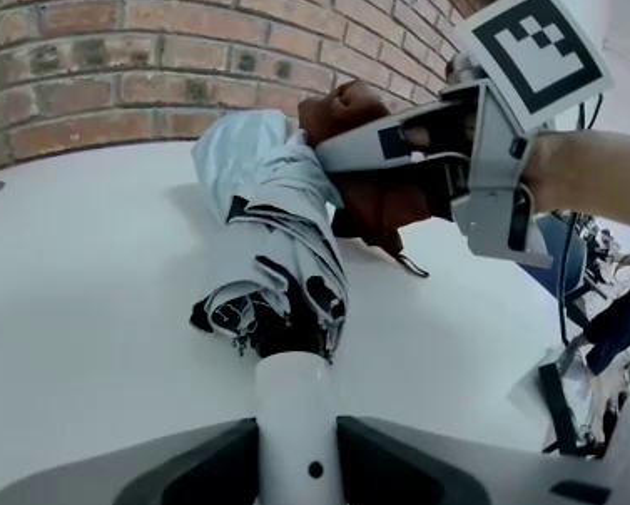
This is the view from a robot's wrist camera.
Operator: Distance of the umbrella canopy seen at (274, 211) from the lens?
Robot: 13.9 cm
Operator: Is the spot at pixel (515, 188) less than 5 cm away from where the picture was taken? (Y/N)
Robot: N
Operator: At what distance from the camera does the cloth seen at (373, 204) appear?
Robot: 19.4 cm
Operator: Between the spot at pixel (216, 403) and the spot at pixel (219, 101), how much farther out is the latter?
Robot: 32.2 cm
